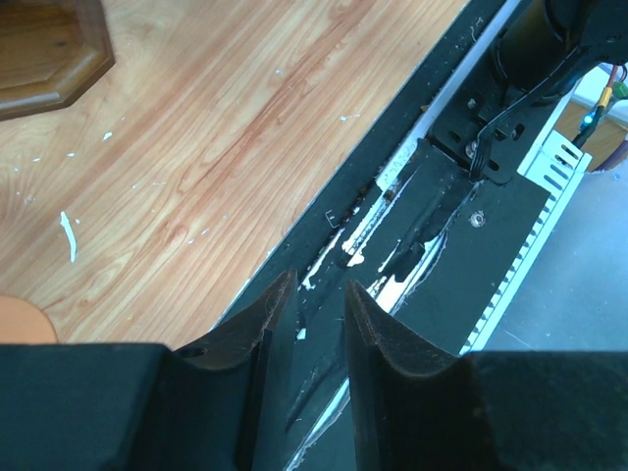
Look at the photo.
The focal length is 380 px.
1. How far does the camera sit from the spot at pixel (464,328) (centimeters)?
26.3
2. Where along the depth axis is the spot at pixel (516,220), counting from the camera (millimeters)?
281
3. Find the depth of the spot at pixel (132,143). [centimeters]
25.9
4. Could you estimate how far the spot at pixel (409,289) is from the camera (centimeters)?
26.3
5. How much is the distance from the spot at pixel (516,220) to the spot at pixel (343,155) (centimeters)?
13.6
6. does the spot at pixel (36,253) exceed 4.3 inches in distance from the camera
yes
